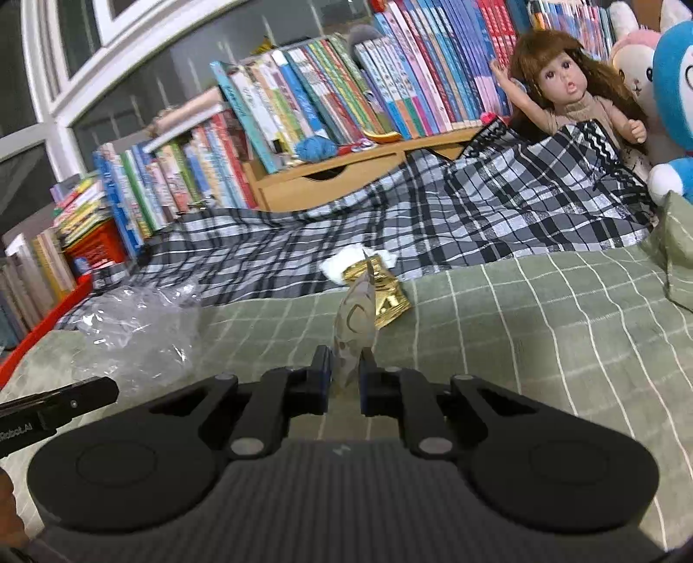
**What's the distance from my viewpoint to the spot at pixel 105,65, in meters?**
0.571 m

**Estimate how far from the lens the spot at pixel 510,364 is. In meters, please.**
0.172 m

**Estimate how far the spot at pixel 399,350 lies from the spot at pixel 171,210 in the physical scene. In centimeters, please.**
58.2 cm

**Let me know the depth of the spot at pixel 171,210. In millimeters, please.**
597 mm

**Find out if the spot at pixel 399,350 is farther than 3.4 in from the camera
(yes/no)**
Yes

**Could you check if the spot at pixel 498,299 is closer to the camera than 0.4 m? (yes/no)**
Yes

